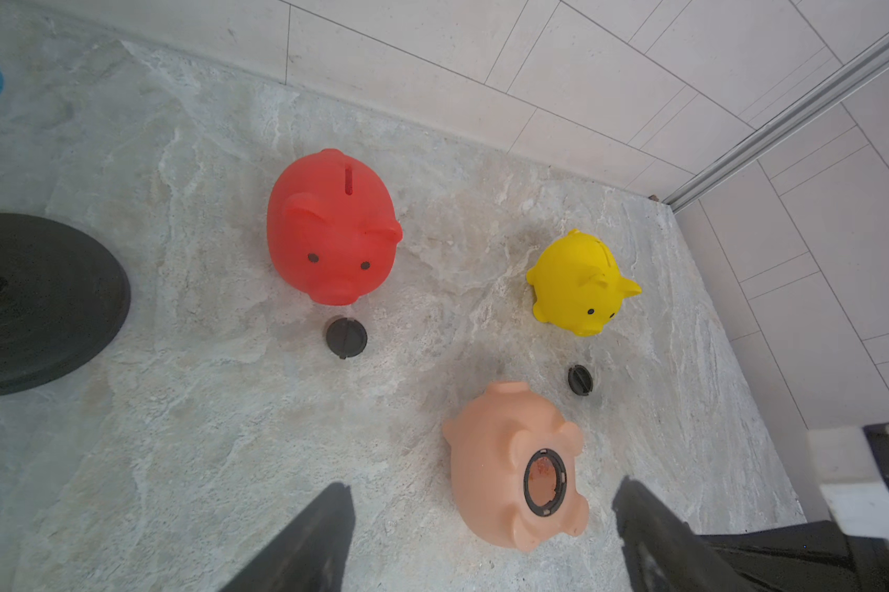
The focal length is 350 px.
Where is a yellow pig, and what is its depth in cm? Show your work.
Pixel: (578, 285)
Edges: (541, 322), (611, 253)
Size in the image = sqrt((611 - 541)^2 + (322 - 253)^2) = 98 px
Real size ≈ 11.5 cm
Distance = focal length * real size / size in the image = 350 * 11.5 / 98 = 41.1 cm
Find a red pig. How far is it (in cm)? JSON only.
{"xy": [332, 226], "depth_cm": 25.8}
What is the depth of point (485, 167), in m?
0.508
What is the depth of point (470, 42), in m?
0.420
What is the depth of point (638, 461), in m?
0.438
